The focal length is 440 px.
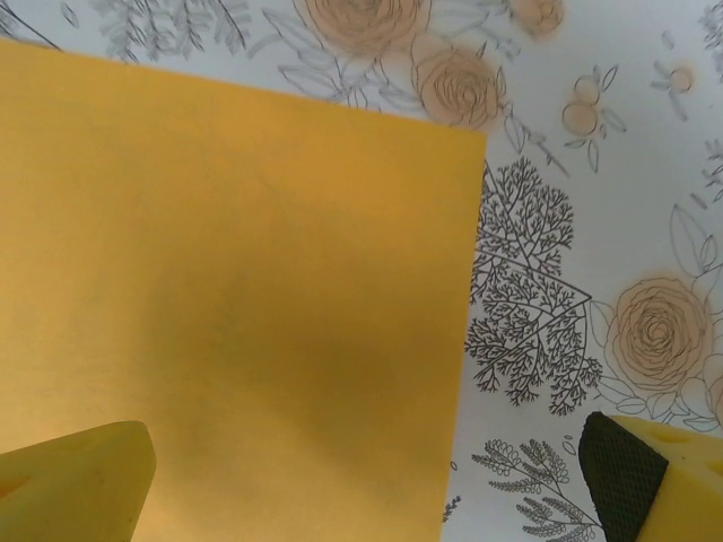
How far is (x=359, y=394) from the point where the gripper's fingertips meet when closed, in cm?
3.9

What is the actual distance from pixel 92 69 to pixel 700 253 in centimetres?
20.2

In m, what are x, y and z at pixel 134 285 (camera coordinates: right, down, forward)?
(-0.064, 0.004, 0.123)

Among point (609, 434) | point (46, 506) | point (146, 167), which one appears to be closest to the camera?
point (46, 506)

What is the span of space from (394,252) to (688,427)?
0.390ft

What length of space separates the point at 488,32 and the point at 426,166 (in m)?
0.050

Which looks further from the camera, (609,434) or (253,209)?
(253,209)

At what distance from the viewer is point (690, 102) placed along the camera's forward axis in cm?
15.3

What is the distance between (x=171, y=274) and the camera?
12.4cm

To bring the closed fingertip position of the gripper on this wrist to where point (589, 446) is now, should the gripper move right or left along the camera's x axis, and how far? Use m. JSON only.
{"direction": "right", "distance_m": 0.046}

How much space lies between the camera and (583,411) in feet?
0.470

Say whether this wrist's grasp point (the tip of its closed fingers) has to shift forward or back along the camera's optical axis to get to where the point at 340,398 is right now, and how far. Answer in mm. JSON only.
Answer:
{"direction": "forward", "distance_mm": 38}

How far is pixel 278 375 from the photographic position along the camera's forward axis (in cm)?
12.8

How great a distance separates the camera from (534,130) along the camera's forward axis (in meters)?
0.143

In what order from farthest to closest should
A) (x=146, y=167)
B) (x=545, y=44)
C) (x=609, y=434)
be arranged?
(x=545, y=44) → (x=146, y=167) → (x=609, y=434)

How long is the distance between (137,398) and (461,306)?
98mm

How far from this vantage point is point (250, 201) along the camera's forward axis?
0.421 feet

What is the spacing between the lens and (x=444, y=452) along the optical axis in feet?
0.444

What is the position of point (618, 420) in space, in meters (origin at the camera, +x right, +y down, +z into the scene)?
(0.049, 0.029, 0.085)

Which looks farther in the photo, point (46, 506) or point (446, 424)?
point (446, 424)

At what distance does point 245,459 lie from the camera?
0.126 m

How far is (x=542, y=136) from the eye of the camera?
0.471 ft

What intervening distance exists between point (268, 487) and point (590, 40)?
176 mm

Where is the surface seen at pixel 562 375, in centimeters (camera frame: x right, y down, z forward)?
(6.4, 3.4, 14.3)

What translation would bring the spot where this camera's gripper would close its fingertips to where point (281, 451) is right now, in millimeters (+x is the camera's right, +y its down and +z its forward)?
(-25, 17, 34)

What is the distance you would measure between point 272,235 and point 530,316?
8.5 cm

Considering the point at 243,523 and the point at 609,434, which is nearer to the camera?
the point at 609,434
